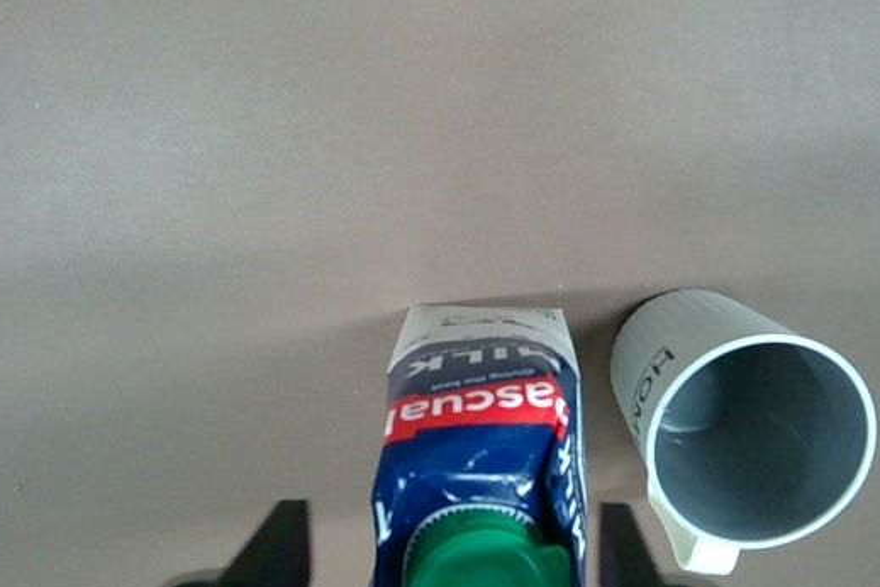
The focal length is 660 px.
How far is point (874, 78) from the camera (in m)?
0.299
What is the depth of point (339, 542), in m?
0.350
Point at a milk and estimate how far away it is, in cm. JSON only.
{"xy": [480, 503], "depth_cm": 14.0}
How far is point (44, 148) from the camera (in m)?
0.306
